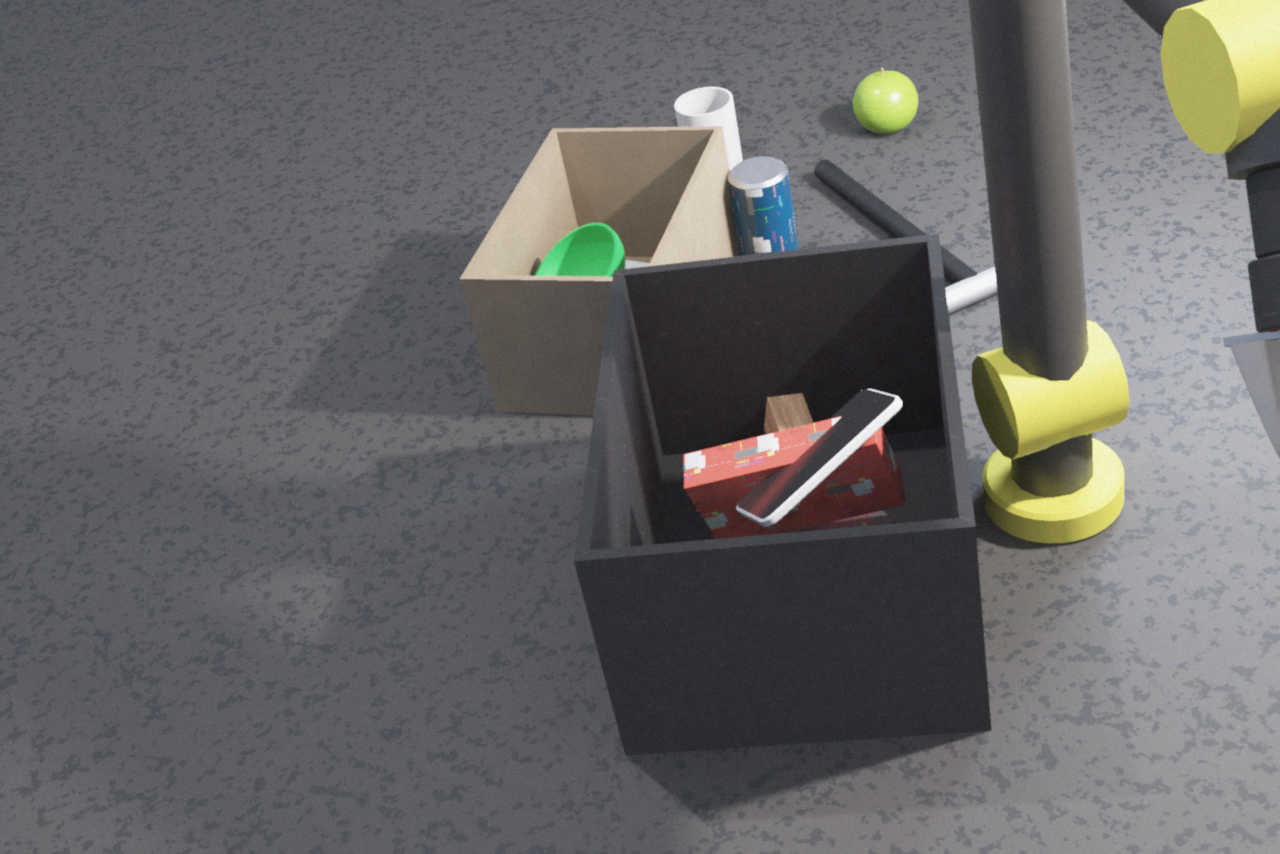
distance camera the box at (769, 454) Approximately 1.5 m.
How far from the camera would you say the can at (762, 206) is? The depth is 1.9 m.
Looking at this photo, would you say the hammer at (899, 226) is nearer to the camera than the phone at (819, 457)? No.
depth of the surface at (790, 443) Its depth is about 1.5 m.
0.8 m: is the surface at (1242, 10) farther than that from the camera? Yes.
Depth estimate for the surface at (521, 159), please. Close to 2.3 m.
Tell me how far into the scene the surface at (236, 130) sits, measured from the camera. It's roughly 2.5 m from the lens.
